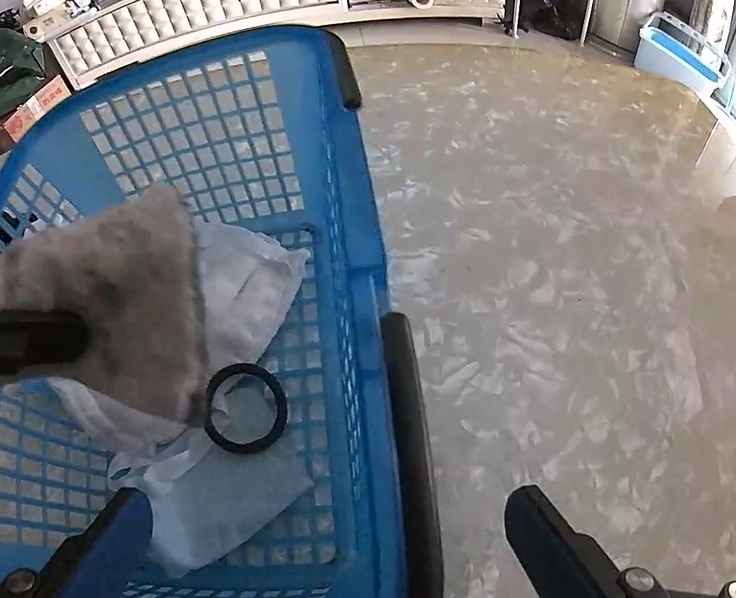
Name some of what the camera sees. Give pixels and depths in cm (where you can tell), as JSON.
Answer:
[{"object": "white cloth", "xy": [259, 292], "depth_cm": 23.4}, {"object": "black ring", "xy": [246, 409]}, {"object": "grey fuzzy cloth", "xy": [128, 299], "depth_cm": 11.3}, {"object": "white quilted cabinet", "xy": [217, 3]}, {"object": "blue lattice basket", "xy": [369, 326], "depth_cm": 10.0}, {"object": "pale blue cloth", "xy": [224, 506], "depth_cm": 17.5}]

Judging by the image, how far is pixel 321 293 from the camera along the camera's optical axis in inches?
9.80

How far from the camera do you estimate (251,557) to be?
17.0 cm

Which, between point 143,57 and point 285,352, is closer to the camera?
point 285,352

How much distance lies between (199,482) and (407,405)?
0.463 feet

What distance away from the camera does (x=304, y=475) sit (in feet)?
0.64

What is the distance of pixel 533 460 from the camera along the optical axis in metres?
0.19

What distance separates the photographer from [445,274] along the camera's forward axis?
0.830ft

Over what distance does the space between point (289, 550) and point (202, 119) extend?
0.23 m

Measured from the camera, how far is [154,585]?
0.508 feet

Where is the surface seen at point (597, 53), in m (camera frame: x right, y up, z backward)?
(0.896, 0.986, -1.256)

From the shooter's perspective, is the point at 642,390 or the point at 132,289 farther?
the point at 642,390

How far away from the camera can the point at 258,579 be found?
162 millimetres

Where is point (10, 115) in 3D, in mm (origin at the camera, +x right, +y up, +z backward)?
(-1216, 733, -989)

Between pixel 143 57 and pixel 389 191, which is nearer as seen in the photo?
pixel 389 191

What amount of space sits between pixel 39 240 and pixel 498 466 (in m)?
0.22

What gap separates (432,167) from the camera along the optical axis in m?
0.30

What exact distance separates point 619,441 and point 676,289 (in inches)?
5.27
